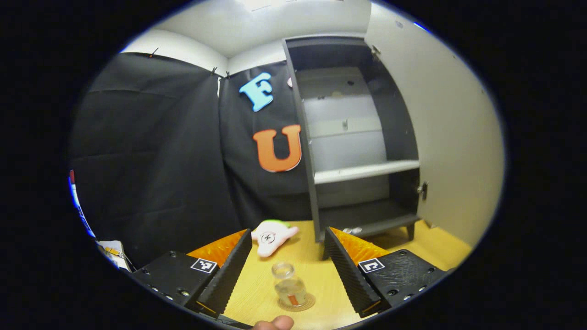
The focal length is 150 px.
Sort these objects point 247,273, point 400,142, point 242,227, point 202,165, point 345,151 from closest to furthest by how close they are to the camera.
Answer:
point 247,273
point 400,142
point 345,151
point 202,165
point 242,227

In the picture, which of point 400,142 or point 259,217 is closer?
point 400,142

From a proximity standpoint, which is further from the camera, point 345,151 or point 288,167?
point 288,167

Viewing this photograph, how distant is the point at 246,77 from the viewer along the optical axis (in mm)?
1016

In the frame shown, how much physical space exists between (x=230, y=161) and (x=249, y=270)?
0.792 metres

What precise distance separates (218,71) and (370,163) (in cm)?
150.0

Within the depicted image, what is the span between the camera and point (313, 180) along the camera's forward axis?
35.1cm

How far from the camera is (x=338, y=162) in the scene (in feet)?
2.098

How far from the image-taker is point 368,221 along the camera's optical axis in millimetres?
391

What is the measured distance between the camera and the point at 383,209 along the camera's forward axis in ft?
1.454

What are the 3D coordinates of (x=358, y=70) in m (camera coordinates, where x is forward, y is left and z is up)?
(0.590, -0.372, 0.609)

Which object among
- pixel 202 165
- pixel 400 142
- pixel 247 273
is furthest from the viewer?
pixel 202 165

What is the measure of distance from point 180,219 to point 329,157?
85.7cm

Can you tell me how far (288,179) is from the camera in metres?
0.893

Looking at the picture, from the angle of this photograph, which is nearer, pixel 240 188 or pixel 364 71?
pixel 364 71

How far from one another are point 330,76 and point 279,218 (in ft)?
3.390

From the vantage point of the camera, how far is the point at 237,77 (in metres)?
1.024

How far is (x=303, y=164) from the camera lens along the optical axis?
0.869 meters

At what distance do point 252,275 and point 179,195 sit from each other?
0.600 meters

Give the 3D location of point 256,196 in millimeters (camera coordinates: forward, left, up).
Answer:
(942, 239, -225)

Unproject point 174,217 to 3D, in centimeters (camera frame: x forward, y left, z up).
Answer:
(54.1, 62.1, -29.9)

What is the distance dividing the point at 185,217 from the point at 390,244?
0.957 metres

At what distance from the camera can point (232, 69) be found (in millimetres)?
1063
